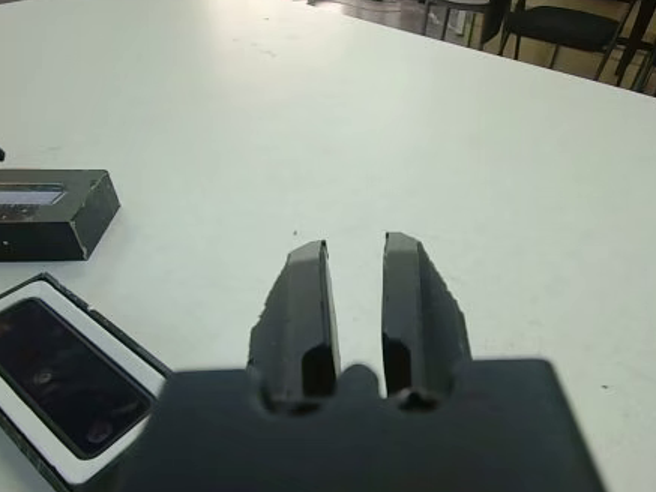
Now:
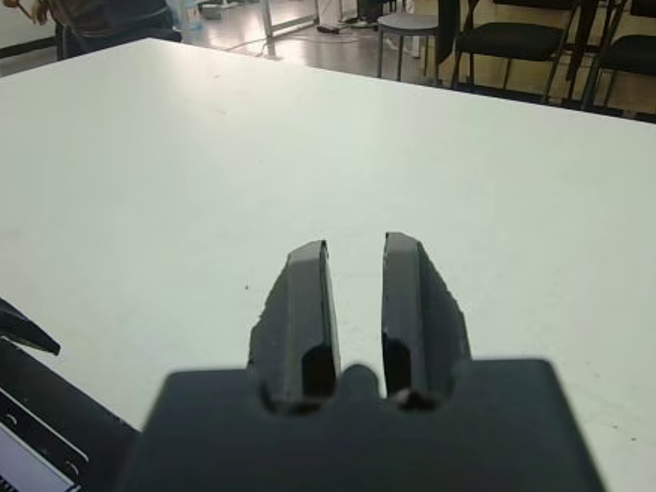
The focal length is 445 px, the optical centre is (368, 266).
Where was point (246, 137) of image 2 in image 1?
[292, 82]
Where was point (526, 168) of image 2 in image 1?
[588, 147]
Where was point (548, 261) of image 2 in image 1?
[612, 245]
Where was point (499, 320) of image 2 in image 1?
[558, 298]
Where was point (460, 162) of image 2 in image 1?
[517, 133]
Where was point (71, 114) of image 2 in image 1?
[111, 40]
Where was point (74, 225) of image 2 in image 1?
[107, 148]
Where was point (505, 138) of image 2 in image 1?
[566, 115]
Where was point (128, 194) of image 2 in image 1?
[165, 123]
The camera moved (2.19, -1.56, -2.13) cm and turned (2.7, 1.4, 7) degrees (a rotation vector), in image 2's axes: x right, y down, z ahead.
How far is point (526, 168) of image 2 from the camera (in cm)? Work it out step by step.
Same point in image 1: (588, 147)
Lens distortion: small
With the camera's turn undone = (588, 147) rotated by (-2.7, -1.4, -7) degrees = (558, 146)
Shift in x = 558 - 526 = 32 px
Pixels from centre = 558 - 368 = 190 px
Depth = (focal length * move right - pixels from centre * move ahead) / shift = (445 * 2.19 - 190 * (-2.13)) / 32 = (974.55 - (-404.7)) / 32 = 1379.25 / 32 = 43.1 cm
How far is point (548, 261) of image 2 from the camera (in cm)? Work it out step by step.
Same point in image 1: (612, 245)
Lens distortion: small
With the camera's turn undone = (612, 245) rotated by (-2.7, -1.4, -7) degrees = (594, 238)
Shift in x = 594 - 548 = 46 px
Pixels from centre = 594 - 368 = 226 px
Depth = (focal length * move right - pixels from centre * move ahead) / shift = (445 * 2.19 - 226 * (-2.13)) / 46 = (974.55 - (-481.38)) / 46 = 1455.93 / 46 = 31.7 cm
